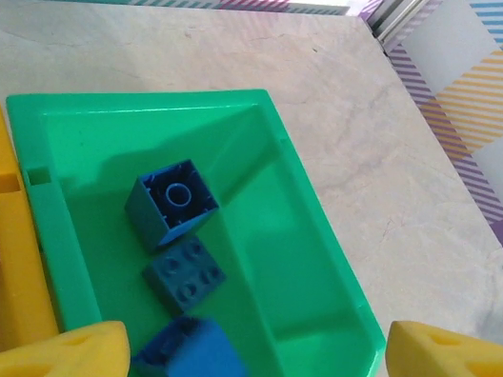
Q1. Compared with panning right, does panning the camera left carry more or less chance of the green plastic bin at (146, 105) blocking the middle of the view?
A1. more

Q2. If the green plastic bin at (146, 105) were pushed directly away from the centre of the photo, which way would it move in the image, left or right?
A2. left

